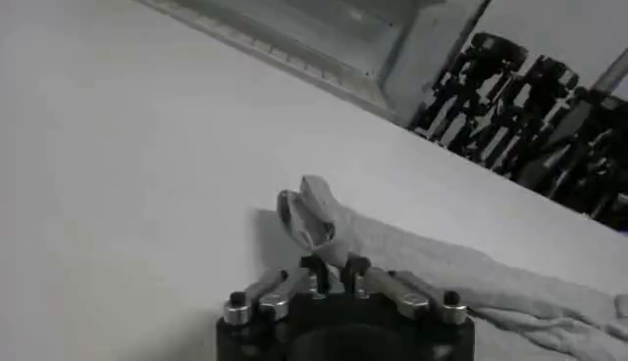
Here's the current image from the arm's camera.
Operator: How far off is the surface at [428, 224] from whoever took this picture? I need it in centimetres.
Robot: 36.5 cm.
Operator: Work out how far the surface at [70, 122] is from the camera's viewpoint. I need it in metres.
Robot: 0.244 m, roughly.
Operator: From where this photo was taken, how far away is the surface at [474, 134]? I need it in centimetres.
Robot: Looks like 119.8 cm.
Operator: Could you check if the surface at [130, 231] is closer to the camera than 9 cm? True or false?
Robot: False
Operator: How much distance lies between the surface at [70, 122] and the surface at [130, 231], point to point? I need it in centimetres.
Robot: Around 11.9 cm.
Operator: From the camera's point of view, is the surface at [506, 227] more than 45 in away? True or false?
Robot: False
